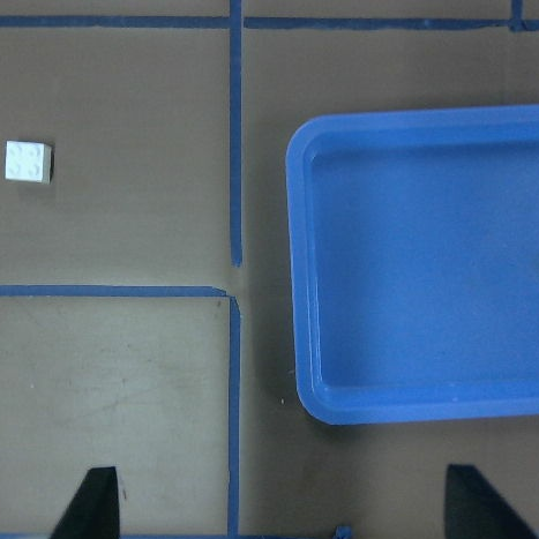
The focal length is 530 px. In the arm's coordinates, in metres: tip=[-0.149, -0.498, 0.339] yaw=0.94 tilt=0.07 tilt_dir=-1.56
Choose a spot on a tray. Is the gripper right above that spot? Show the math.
Tray: pixel (300, 289)
Where the gripper would land: (276, 286)
Gap right in the image ≈ 0.020 m
Gap up in the image ≈ 0.005 m
Image right, in the arm's axes = (cos(yaw), sin(yaw)) = (cos(0.94), sin(0.94)) = (0.590, 0.808)
Image up, in the arm's axes = (-sin(yaw), cos(yaw)) = (-0.808, 0.590)
Move = gap right × image right + gap up × image up = 0.020 × (0.590, 0.808) + 0.005 × (-0.808, 0.590) = (0.008, 0.019) m
New position = tip + move = (-0.149, -0.498) + (0.008, 0.019) = (-0.141, -0.479) m
Length of the move = √(0.008² + 0.019²) = 0.021 m
Lined up (within 0.02 m)? 0.021 ≥ 0.02, so no
